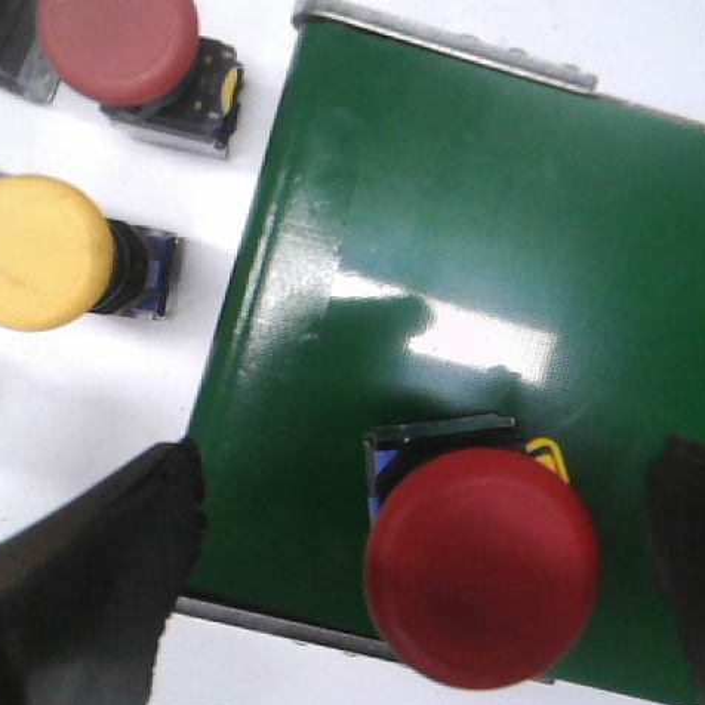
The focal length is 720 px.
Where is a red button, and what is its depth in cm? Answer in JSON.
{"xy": [480, 563], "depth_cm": 12.4}
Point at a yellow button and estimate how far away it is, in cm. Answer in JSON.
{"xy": [36, 252], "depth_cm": 17.7}
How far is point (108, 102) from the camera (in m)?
0.181
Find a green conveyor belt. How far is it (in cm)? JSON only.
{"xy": [575, 282], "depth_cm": 19.2}
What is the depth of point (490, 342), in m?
0.191
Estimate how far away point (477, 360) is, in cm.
19.0
